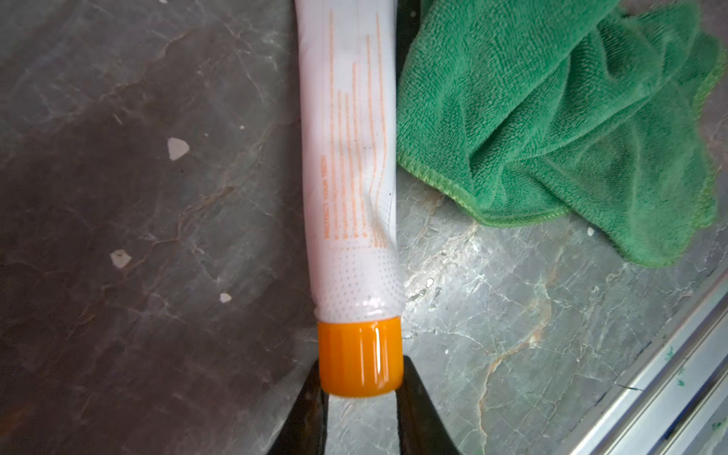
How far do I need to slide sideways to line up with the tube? Looks like 0.7cm to the left.
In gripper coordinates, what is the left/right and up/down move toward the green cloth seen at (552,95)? You'd move 8.7cm to the right and 8.5cm up.
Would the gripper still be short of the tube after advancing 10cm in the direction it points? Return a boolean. false
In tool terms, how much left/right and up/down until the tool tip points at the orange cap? Approximately 0.1cm to the left and 2.3cm up.
